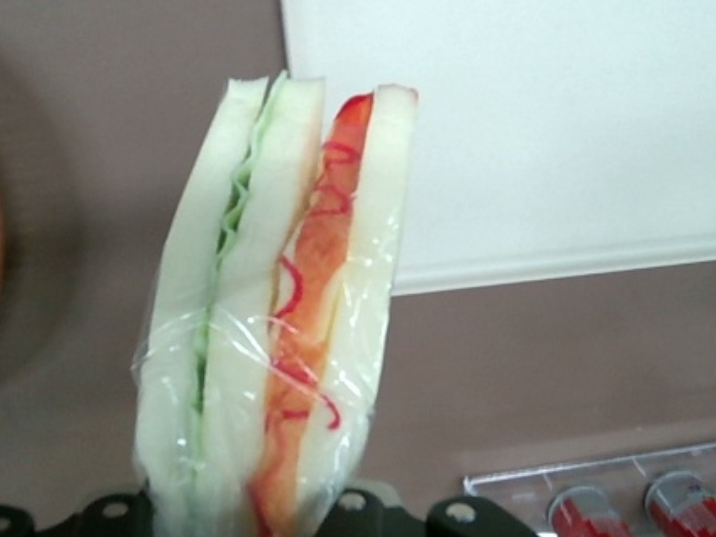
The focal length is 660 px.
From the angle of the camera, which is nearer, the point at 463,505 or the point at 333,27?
the point at 463,505

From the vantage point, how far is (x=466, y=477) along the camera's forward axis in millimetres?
549

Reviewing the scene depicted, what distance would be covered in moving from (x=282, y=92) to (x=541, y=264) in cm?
36.6

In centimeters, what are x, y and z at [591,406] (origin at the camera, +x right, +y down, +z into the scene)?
(18.7, 11.0, 53.7)

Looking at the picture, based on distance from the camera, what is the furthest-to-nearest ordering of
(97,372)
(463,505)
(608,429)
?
(608,429), (97,372), (463,505)

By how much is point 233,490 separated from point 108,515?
0.02m

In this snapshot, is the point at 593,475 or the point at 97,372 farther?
the point at 593,475

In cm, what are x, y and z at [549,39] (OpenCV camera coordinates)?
(12.9, -15.5, 43.9)

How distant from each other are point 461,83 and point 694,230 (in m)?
0.21

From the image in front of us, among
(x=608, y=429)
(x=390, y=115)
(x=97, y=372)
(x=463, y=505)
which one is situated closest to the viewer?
(x=463, y=505)

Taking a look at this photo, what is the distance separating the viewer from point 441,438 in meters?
0.54

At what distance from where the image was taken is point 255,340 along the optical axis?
0.407 ft

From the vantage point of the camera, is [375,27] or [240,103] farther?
[375,27]

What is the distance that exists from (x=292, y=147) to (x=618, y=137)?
1.244 ft

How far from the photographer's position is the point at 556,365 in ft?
1.72

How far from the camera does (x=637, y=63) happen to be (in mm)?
450

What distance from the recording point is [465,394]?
52.4cm

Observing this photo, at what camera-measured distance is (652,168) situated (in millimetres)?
475

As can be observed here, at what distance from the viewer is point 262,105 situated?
16.1 cm

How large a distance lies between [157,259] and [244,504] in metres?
0.38

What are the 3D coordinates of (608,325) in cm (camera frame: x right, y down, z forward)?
(19.4, 4.3, 51.6)

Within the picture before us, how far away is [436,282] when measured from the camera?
0.49 meters

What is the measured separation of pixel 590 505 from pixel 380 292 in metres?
0.48
